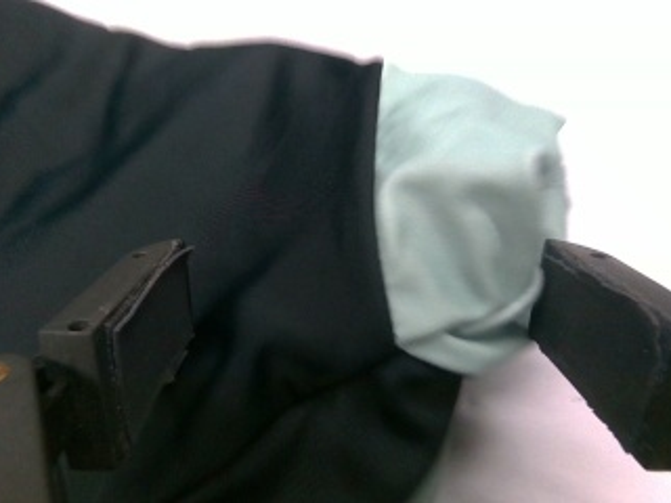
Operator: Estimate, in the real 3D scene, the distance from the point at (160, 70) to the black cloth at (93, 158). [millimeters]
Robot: 50
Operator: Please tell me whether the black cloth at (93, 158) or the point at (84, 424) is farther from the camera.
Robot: black cloth at (93, 158)
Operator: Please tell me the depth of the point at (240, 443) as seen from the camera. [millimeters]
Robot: 113
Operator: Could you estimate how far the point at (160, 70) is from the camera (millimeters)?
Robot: 201
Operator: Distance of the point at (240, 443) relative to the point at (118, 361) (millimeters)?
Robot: 55
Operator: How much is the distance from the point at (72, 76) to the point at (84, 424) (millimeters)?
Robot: 192
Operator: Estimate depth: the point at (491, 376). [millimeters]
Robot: 117
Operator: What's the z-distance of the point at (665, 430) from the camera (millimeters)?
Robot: 70
